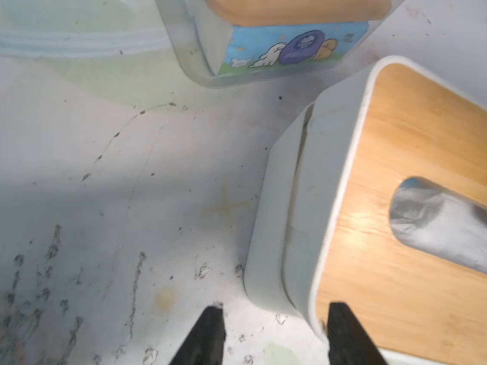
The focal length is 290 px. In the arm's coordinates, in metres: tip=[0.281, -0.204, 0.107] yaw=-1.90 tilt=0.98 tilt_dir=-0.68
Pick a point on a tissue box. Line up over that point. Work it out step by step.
Tissue box: pixel (255, 20)
Going straight down, the gripper lands at: (202, 298)
Gap right in the picture ~ 0.001 m
Gap up in the picture ~ 0.145 m
Picture right, in the arm's axes = (cos(yaw), sin(yaw)) = (cos(-1.90), sin(-1.90)) = (-0.323, -0.946)
Picture up, in the arm's axes = (-sin(yaw), cos(yaw)) = (0.946, -0.323)
Move = gap right * picture right + gap up * picture up = 0.001 * (-0.323, -0.946) + 0.145 * (0.946, -0.323) = (0.137, -0.048) m
Goal = tip + move = (0.281, -0.204) + (0.137, -0.048) = (0.418, -0.252) m
Length of the move = sqrt(0.137**2 + (-0.048)**2) = 0.145 m
Lined up already (within 0.02 m)? 0.145 >= 0.02, so no
